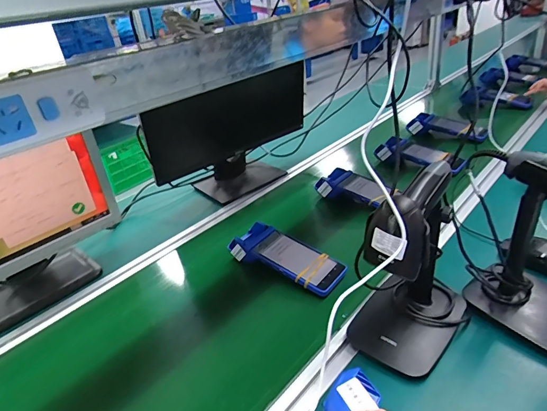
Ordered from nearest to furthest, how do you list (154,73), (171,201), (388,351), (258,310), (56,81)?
1. (56,81)
2. (154,73)
3. (388,351)
4. (258,310)
5. (171,201)

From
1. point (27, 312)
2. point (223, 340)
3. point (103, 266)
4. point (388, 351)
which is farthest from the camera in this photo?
point (103, 266)

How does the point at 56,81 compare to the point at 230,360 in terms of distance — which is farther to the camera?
the point at 230,360

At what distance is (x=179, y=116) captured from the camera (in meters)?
1.321

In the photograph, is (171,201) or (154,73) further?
(171,201)

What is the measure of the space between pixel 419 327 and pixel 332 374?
14.0 centimetres

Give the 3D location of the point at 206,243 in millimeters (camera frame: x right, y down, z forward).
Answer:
(-149, 84, 841)

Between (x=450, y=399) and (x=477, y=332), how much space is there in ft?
0.324

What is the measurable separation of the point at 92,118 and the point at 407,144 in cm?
86.3

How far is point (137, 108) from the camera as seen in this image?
1.384 ft

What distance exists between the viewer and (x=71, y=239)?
75.7 cm

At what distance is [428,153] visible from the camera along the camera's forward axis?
1014 millimetres

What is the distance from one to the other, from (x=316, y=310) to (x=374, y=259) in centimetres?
24.1

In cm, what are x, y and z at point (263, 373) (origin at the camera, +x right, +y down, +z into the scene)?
(-1.4, 23.4, 52.6)

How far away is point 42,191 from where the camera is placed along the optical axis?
690mm

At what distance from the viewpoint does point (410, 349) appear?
1.667 ft

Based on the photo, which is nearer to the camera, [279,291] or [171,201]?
[279,291]

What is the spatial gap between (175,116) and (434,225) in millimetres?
1063

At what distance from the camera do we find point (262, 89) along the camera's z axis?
3.589 feet

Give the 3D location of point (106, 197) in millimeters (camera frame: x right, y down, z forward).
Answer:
(-346, -16, 783)

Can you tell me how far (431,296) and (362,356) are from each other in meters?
0.152

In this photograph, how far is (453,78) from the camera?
5.457 ft

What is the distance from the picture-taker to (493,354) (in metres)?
0.500
